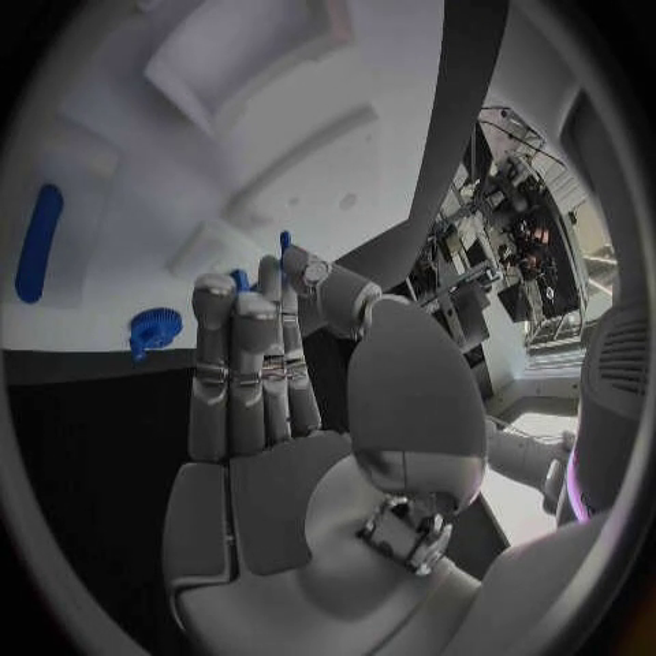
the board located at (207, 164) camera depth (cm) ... 7.3
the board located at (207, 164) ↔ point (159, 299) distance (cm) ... 13.0
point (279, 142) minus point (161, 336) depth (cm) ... -7.4
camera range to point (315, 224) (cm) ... 16.4
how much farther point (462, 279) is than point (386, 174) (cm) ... 91.1
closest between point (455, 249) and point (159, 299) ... point (159, 299)
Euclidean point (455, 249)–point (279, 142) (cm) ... 139.8
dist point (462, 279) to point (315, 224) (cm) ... 133.7
